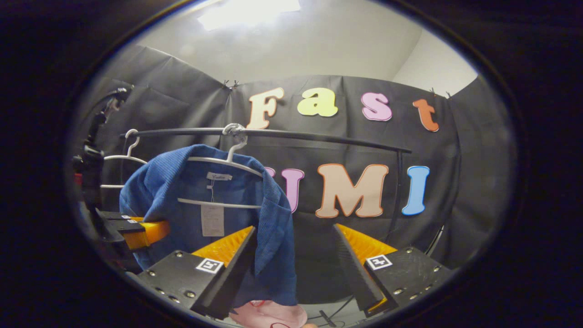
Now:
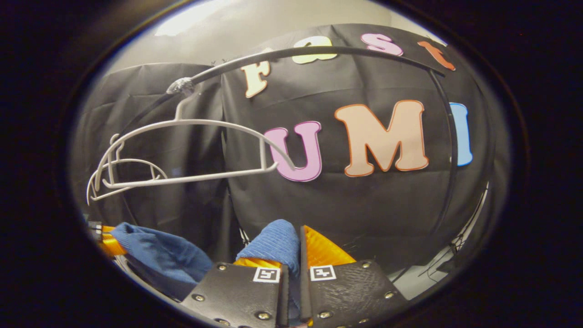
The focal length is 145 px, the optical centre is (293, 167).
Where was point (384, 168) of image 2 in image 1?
[346, 214]
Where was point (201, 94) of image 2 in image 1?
[206, 111]
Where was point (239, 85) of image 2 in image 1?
[242, 116]
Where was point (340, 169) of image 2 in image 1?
[312, 211]
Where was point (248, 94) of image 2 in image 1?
[248, 128]
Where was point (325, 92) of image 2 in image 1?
[315, 148]
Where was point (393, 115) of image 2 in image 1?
[362, 176]
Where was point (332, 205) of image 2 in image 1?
[299, 237]
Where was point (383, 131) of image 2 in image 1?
[351, 187]
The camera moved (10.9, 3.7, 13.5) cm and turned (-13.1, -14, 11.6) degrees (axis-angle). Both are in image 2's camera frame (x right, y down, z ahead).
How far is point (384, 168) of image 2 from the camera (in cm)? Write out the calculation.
In image 1: (346, 214)
Lens distortion: too large to triangulate
Estimated depth ≈ 46.5 cm
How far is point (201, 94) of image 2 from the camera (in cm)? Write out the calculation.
In image 1: (206, 111)
Lens distortion: too large to triangulate
Estimated depth ≈ 67.9 cm
